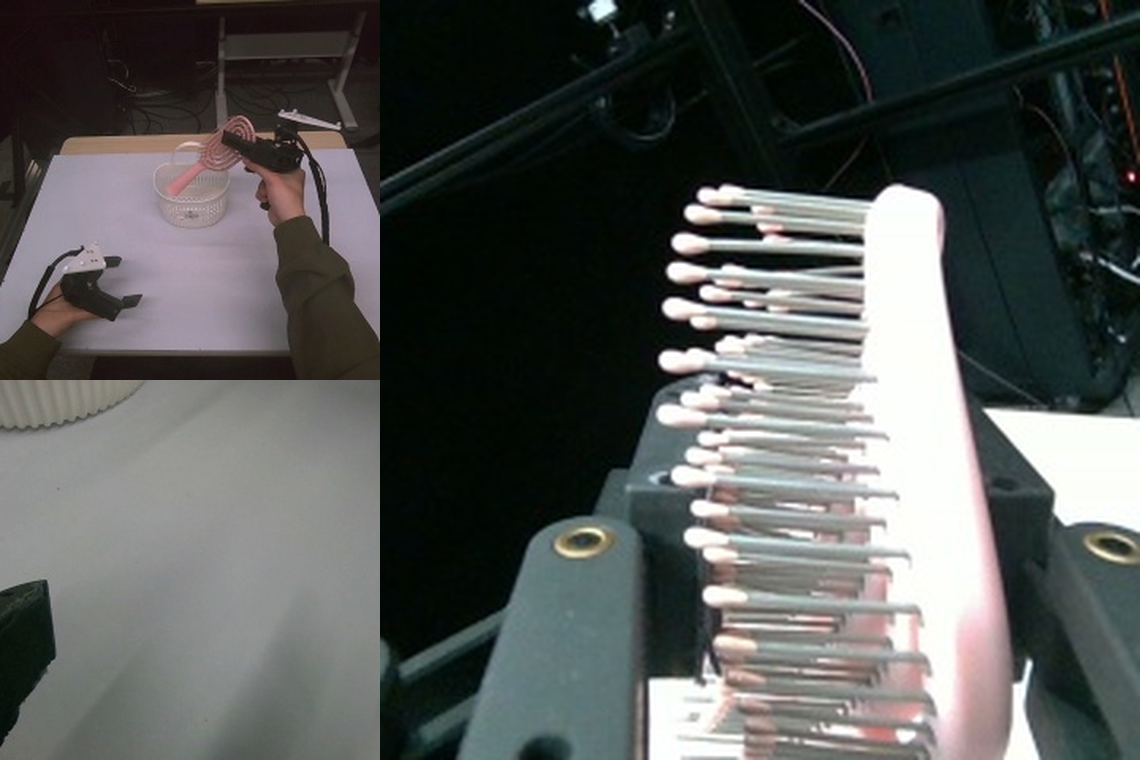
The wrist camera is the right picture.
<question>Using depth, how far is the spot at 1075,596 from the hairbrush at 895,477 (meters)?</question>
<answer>~0.021 m</answer>
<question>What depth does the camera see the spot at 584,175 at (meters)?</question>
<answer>Estimated at 1.102 m.</answer>
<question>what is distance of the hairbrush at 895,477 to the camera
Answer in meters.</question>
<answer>0.075 m from the camera.</answer>
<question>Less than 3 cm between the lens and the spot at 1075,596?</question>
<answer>No</answer>
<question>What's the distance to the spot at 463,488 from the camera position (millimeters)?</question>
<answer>Its depth is about 1021 mm.</answer>
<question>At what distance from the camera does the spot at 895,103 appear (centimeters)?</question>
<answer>Roughly 113.4 cm from the viewpoint.</answer>
